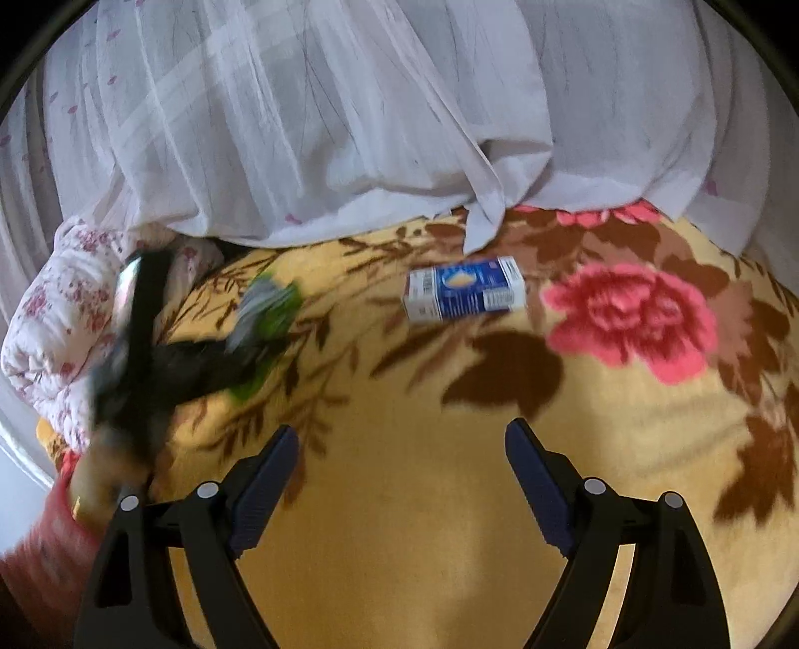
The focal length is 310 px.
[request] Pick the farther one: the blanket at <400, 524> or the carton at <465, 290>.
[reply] the carton
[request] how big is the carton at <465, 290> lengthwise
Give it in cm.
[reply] 11.5 cm
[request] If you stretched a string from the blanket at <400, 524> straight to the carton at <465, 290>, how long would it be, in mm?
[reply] 200 mm
